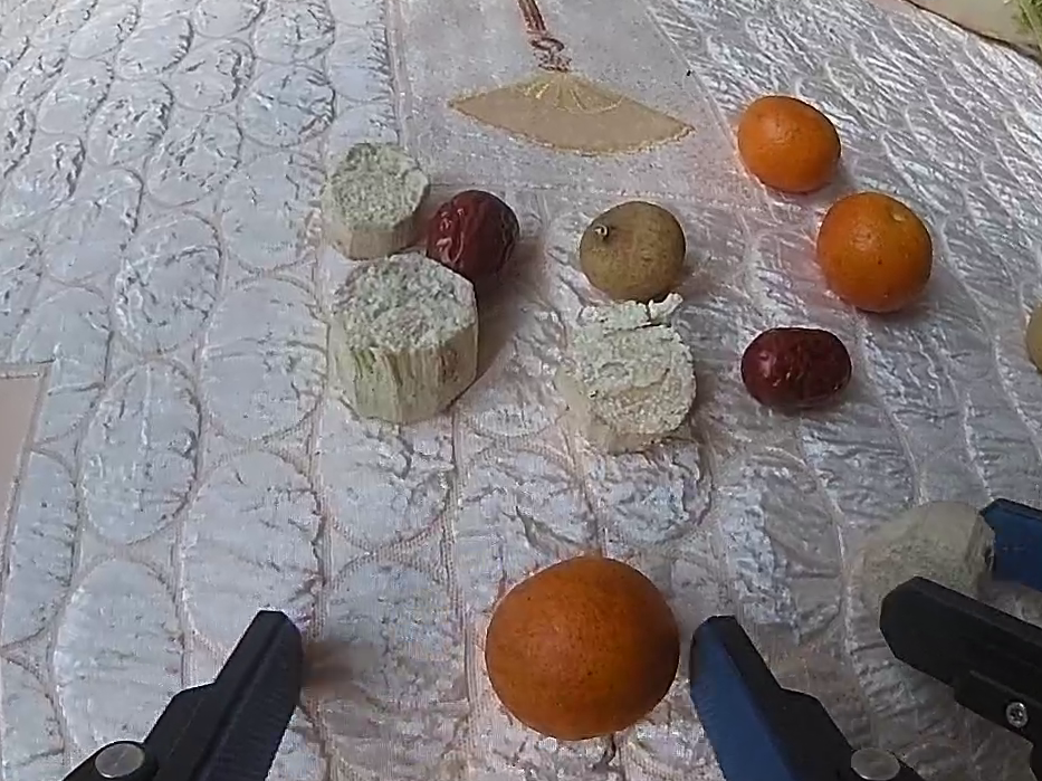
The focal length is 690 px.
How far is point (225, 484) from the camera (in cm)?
13.7
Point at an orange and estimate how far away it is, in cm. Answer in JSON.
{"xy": [580, 646], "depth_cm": 10.3}
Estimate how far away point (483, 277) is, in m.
0.15
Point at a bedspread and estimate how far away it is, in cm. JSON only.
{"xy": [21, 283], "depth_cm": 15.4}
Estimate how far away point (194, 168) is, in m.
0.17
